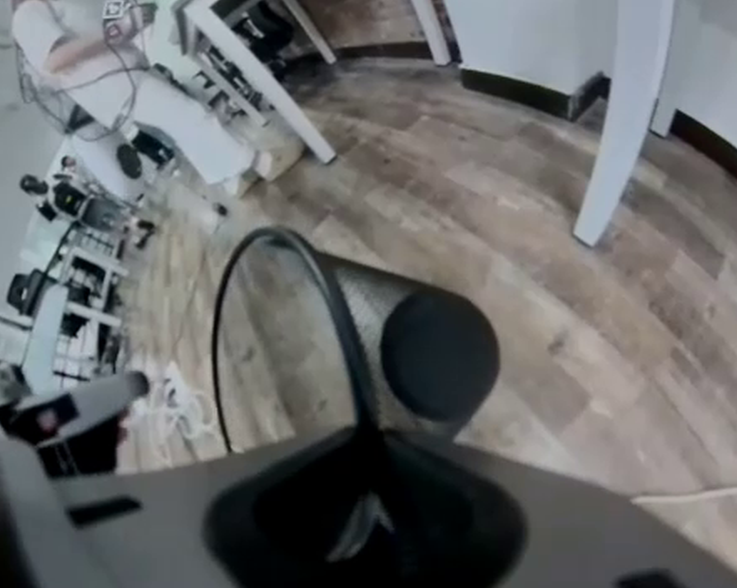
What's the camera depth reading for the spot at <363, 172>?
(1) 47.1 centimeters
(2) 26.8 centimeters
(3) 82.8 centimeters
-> (3)
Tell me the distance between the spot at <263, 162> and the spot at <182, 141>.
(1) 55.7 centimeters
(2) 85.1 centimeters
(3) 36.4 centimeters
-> (3)
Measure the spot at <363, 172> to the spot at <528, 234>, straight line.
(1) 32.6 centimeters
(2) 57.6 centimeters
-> (2)
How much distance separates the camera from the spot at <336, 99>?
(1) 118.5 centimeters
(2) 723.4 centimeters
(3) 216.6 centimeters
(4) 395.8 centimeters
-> (1)
